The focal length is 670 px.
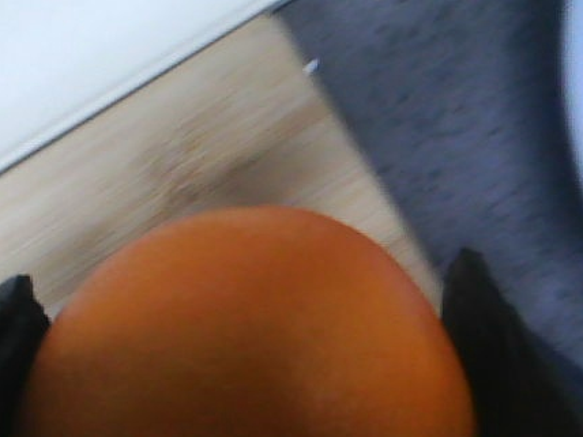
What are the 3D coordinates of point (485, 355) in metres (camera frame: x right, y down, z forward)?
(0.028, 0.020, 0.100)

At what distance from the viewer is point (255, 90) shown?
17.8cm

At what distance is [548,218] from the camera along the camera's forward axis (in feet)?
0.624

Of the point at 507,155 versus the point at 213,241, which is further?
the point at 507,155

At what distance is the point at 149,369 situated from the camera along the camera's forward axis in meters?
0.082

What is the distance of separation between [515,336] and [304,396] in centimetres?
3.1

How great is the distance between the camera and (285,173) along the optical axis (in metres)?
0.175

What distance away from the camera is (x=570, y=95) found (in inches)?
6.47

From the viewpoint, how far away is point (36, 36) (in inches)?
7.60

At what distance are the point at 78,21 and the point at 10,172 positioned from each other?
0.051 metres

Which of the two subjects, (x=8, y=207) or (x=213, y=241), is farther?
(x=8, y=207)

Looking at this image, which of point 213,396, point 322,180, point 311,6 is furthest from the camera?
point 311,6

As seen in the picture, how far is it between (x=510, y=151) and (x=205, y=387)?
138 millimetres

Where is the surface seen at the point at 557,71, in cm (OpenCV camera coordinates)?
(7.7, -4.3, 19.6)

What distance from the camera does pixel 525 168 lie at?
191mm

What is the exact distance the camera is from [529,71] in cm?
19.5

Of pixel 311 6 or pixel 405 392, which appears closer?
pixel 405 392

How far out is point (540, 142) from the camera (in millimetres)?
193

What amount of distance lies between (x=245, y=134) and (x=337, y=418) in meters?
0.108

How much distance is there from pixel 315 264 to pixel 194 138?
9.5cm

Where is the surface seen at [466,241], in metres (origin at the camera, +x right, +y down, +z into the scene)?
(0.048, 0.006, 0.188)

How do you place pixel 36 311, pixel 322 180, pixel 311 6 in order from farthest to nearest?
pixel 311 6 > pixel 322 180 > pixel 36 311
